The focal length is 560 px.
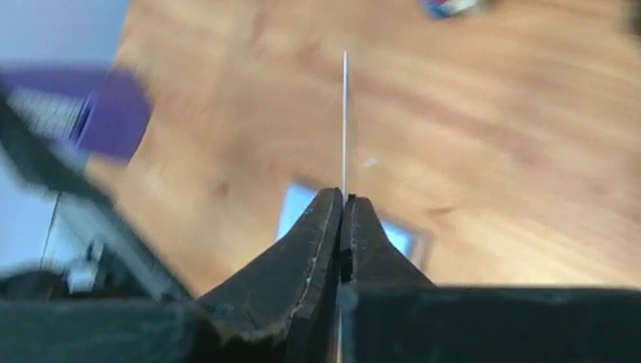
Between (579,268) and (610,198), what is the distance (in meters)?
0.043

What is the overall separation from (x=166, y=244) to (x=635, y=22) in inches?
21.33

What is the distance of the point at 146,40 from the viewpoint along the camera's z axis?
2.382ft

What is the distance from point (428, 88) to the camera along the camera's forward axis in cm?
38.9

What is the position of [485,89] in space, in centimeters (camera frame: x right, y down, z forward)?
(10.9, -6.0, 35.4)

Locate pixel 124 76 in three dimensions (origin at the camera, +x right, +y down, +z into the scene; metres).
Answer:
(-0.250, -0.136, 0.727)

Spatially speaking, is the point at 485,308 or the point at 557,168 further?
the point at 557,168

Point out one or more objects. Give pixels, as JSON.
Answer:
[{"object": "card", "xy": [345, 120]}]

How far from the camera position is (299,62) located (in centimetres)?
49.6

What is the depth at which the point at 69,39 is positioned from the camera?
80.1 cm

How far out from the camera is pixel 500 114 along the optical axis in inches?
13.58

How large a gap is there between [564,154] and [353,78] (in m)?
0.184

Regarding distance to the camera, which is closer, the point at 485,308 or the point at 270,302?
the point at 485,308

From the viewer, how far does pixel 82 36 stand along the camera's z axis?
31.88 inches

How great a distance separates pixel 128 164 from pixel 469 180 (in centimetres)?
50.7

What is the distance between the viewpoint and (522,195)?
33.2 cm

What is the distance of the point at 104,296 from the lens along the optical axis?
0.663 metres

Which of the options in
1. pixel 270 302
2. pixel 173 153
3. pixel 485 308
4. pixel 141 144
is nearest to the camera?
pixel 485 308
